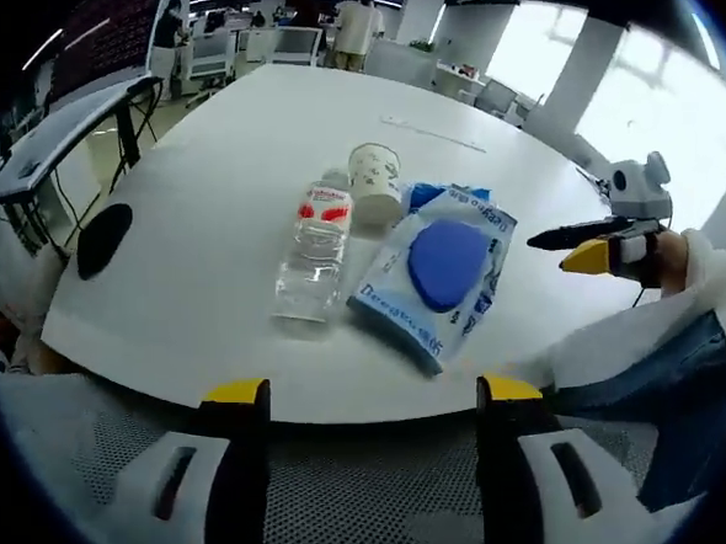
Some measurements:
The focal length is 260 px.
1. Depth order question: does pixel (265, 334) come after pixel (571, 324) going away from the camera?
No.
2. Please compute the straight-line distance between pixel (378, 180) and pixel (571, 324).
0.349 m.
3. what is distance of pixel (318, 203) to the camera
0.224 m.
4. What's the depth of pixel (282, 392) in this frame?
0.178 m.
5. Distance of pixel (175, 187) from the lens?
0.273 m.
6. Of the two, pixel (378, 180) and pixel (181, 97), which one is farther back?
Pixel (181, 97).
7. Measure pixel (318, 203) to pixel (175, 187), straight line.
0.229 m.
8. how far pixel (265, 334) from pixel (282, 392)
0.051 m.
